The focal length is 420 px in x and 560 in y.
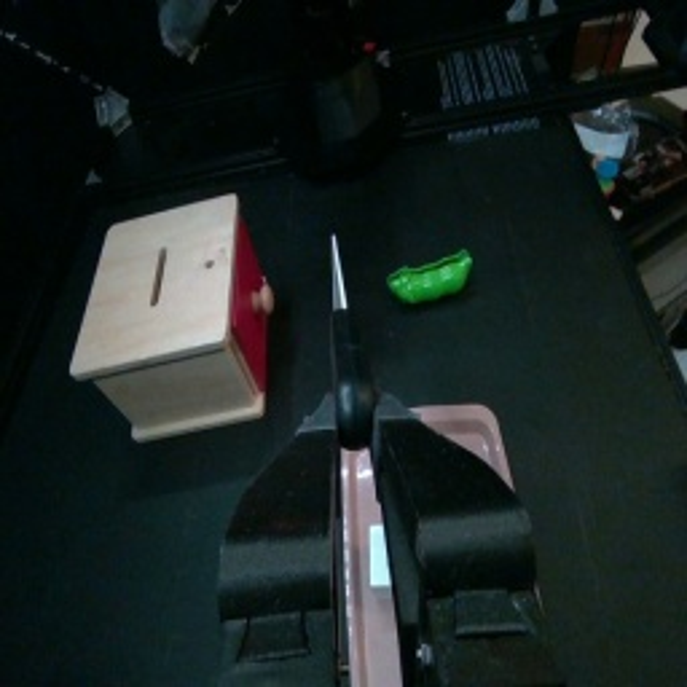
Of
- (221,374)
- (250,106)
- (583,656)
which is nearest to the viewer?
(583,656)

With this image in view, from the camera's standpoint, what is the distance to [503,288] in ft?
1.50

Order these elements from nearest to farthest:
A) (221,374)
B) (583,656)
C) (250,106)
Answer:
(583,656) < (221,374) < (250,106)

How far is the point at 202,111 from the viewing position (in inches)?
27.83

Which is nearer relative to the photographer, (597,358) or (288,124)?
(597,358)

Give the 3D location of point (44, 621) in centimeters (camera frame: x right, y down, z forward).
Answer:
(-27.5, 18.9, 38.1)

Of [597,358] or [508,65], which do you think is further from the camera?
[508,65]

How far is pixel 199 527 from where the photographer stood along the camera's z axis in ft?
1.30

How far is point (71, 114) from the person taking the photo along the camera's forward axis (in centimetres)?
61.5

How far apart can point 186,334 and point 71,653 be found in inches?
9.19

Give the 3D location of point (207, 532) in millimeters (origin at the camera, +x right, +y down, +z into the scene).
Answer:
(-128, 131, 392)

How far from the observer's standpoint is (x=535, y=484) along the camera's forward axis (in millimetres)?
361

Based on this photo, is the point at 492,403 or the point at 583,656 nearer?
the point at 583,656

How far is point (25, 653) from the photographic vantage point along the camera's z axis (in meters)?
0.37

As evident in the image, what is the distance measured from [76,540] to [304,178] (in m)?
0.42

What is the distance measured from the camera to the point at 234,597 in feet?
0.23

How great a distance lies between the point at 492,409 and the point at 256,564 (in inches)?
14.23

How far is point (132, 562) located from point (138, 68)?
1.945 feet

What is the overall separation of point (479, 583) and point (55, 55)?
2.461 ft

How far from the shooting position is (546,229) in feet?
1.59

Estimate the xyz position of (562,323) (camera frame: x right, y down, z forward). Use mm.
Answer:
(221, -18, 427)

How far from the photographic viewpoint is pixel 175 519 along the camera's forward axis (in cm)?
40.3

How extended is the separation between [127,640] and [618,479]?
433 mm
